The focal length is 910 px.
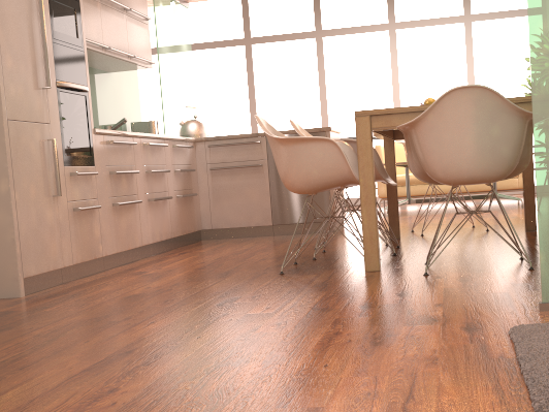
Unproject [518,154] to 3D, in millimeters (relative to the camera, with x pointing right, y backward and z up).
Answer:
(1146, -4300, 240)

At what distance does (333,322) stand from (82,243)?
2.66 metres

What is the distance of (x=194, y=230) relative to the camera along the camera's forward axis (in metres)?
7.81

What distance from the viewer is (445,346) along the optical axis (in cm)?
259

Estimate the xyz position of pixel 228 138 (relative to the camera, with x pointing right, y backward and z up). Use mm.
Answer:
(-398, -7946, 578)

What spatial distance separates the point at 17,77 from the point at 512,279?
269 centimetres

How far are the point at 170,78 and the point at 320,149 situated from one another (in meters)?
5.55

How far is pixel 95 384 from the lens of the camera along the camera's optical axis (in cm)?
242

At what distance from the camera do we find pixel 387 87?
12.8 m

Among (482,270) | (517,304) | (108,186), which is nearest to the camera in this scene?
(517,304)

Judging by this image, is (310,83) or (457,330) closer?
(457,330)

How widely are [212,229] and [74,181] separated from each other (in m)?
2.75

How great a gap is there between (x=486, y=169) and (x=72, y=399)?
256 centimetres

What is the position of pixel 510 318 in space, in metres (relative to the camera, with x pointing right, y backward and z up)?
(0.77, -2.96, -0.37)

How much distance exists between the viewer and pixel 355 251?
19.1ft

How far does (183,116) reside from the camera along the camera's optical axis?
10.4m

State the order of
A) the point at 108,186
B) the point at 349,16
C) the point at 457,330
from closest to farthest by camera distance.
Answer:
the point at 457,330, the point at 108,186, the point at 349,16

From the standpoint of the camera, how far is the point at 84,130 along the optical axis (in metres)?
5.60

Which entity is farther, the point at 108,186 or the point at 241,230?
the point at 241,230

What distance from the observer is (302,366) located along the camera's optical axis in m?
2.46

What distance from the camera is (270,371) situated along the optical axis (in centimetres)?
242

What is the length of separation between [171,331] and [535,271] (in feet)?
6.01
